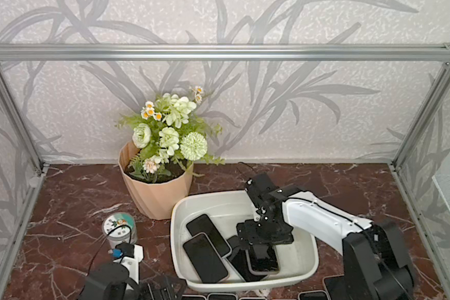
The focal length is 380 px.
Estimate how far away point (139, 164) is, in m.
0.97
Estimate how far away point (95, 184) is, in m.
1.18
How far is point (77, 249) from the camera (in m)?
1.03
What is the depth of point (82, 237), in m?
1.05
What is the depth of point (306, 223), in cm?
69.2
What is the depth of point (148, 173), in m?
0.98
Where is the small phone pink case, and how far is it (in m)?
(269, 268), 0.949 m
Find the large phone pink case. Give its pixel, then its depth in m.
(208, 266), 0.966 m
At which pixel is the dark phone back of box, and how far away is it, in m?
(203, 223), 1.074 m
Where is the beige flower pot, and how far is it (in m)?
(163, 200), 0.988 m
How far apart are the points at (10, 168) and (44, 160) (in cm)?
14.7
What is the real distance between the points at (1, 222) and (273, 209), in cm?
77.7
